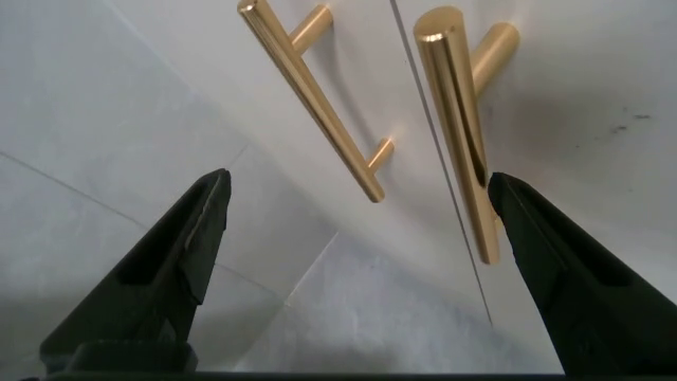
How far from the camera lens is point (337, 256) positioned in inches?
33.66

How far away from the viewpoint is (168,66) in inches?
17.51

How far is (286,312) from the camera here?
0.852m
